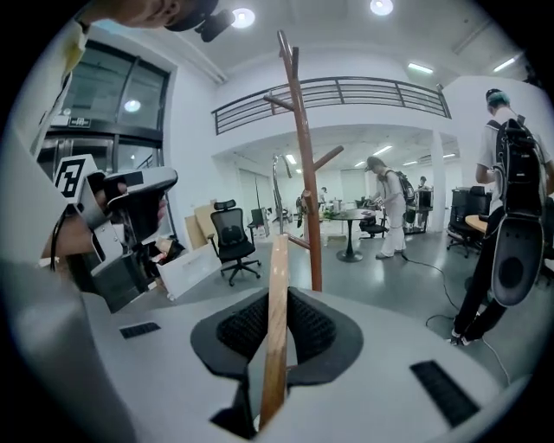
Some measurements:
Input: Work out how far pixel 187,174 is from pixel 209,195. [cm] Tell me briefly.
Output: Best guess: 79 centimetres.
Input: Less than 300 centimetres from the camera: is that where pixel 167,252 is? Return a boolean.
Output: true
Input: What's the depth of pixel 362,253 in this frame (cm)? Tell me briefly.
Output: Roughly 218 centimetres from the viewpoint.
Input: How far from the camera would you say pixel 187,174 is (cm)? Tell me briefly.
Output: About 235 centimetres.
Input: What's the distance from my viewpoint to pixel 342,111 (cm)? Answer in a sentence.
Output: I'd say 216 centimetres.
Input: Is pixel 343,294 farther from the camera than pixel 209,195, or is it the other way around? Answer in a sentence.
Output: The more distant is pixel 209,195.
Input: Check whether the distance from the camera to pixel 285,182 is below 1000 centimetres. Return a boolean.
Output: true
